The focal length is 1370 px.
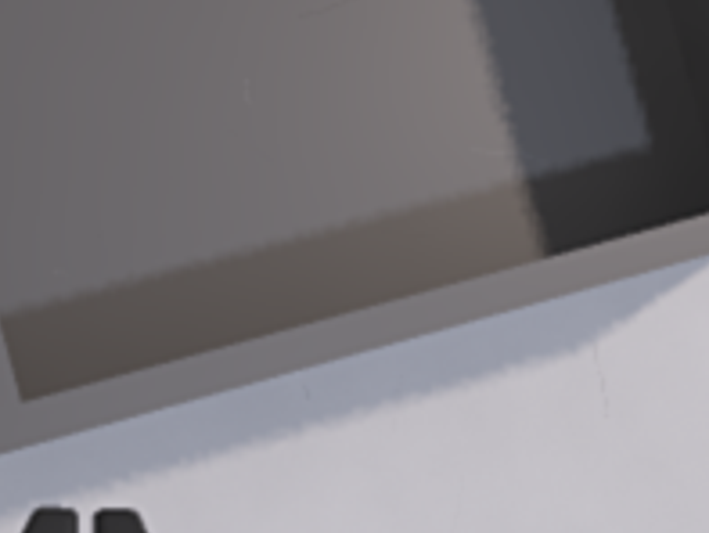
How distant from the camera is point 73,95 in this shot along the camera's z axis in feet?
0.89

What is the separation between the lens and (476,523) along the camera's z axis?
0.966 feet

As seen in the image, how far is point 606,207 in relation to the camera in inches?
12.32

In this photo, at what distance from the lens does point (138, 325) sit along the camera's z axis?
269 millimetres

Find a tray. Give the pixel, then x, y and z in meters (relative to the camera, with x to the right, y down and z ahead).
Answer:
(325, 41), at (-0.007, -0.046, 0.293)

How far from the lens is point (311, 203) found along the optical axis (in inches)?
11.30

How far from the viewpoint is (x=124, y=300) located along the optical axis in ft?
0.88

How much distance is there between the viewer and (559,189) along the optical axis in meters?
0.31

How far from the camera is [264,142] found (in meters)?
0.28
